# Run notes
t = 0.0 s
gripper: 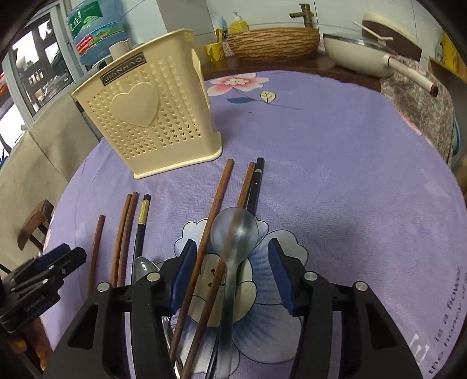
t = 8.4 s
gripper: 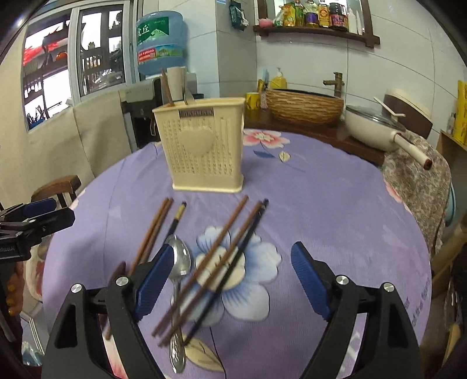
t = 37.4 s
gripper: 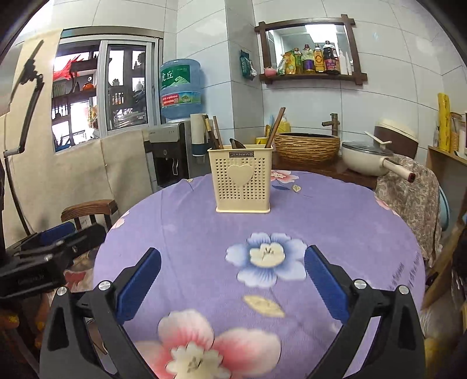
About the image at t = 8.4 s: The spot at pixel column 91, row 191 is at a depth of 0.345 meters.
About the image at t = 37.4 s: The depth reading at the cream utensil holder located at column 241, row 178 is 0.400 meters.
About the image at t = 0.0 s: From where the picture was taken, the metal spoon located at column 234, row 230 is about 0.129 meters away.
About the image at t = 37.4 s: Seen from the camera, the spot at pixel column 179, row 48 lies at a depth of 0.992 meters.
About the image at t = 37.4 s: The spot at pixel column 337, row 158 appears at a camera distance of 0.983 meters.
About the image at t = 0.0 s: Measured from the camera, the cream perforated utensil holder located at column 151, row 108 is 0.153 meters away.
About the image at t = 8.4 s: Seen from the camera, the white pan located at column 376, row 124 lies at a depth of 0.434 meters.
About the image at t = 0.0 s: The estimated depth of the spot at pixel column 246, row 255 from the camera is 0.129 meters.
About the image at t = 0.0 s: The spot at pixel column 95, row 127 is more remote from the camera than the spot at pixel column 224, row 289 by 0.617 meters.
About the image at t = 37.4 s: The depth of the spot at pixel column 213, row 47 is 0.850 meters.
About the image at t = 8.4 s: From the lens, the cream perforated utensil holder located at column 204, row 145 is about 0.269 meters away.
